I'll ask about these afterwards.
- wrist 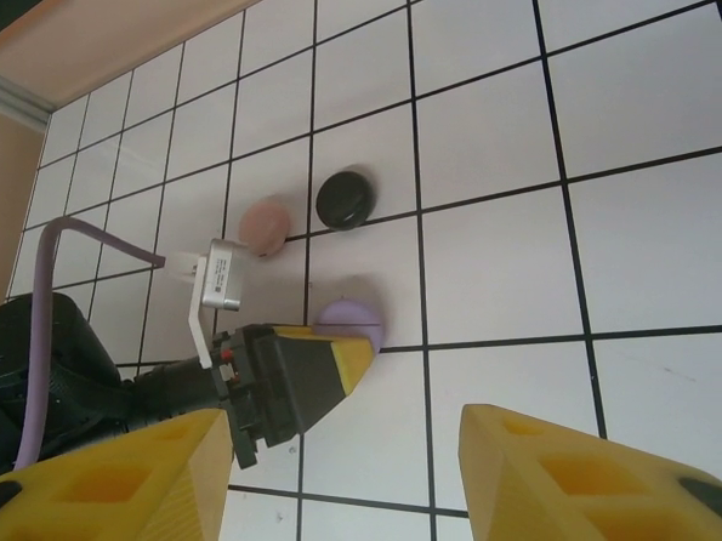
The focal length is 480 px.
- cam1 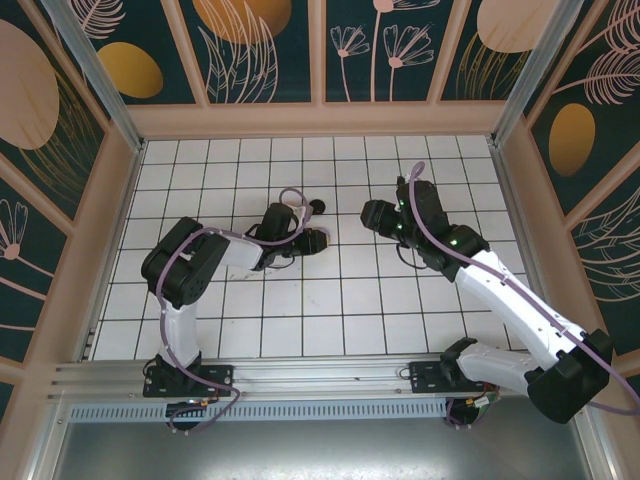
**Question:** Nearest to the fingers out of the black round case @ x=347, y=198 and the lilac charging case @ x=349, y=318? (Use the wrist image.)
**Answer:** The lilac charging case

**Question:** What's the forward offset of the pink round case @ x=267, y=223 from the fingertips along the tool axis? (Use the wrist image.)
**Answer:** 31.3 centimetres

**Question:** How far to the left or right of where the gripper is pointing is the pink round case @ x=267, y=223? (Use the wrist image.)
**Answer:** Left 6.0 centimetres

